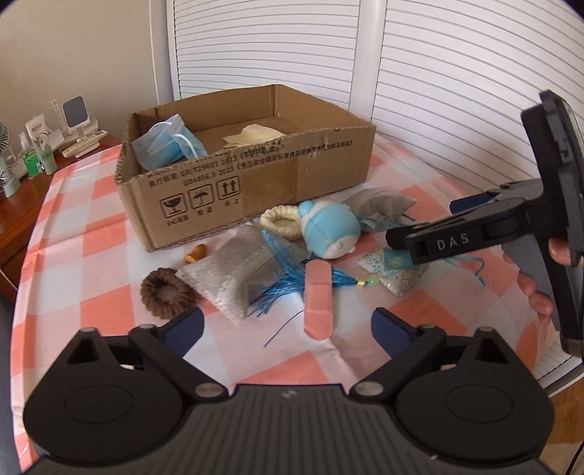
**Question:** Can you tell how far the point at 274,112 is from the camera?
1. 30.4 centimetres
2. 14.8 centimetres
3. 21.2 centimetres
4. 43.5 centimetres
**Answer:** 4

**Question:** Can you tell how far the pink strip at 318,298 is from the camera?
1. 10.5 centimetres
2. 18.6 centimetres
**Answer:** 2

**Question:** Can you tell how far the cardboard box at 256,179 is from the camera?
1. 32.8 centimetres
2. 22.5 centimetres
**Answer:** 2

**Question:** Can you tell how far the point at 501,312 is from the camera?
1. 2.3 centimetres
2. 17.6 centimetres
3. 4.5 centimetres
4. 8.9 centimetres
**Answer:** 2

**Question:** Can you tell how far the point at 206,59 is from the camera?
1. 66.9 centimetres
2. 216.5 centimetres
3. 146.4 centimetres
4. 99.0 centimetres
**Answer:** 1

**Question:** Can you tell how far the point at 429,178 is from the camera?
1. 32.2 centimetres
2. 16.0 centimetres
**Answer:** 1

